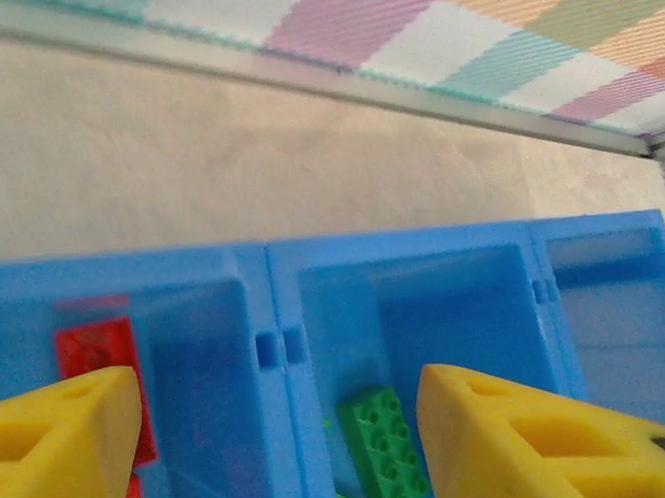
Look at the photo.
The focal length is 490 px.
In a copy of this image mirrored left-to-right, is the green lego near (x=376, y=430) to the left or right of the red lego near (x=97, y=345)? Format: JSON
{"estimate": "left"}

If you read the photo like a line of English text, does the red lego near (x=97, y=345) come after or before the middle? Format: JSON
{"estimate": "before"}

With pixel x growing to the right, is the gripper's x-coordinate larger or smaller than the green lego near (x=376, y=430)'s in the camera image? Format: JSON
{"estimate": "smaller"}

